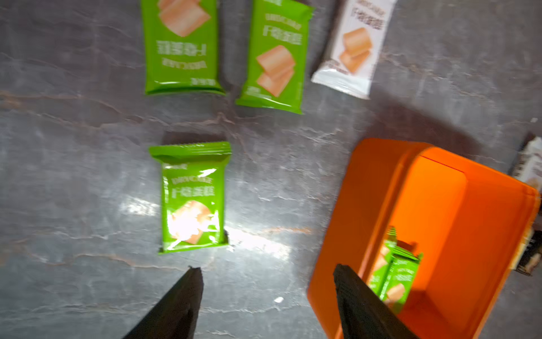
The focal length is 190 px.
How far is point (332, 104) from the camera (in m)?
0.17
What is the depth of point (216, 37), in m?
0.13
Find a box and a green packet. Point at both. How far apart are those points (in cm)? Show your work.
Box: pixel (366, 191), depth ≈ 16.3 cm
Green packet: pixel (192, 199), depth ≈ 14.4 cm
Offset across the image ≈ 14.1 cm
Depth offset = 16.3 - 14.4 = 1.9 cm
Total distance = √(offset across the image² + depth offset²) = √(14.1² + 1.9²) = 14.2 cm
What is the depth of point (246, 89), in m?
0.14
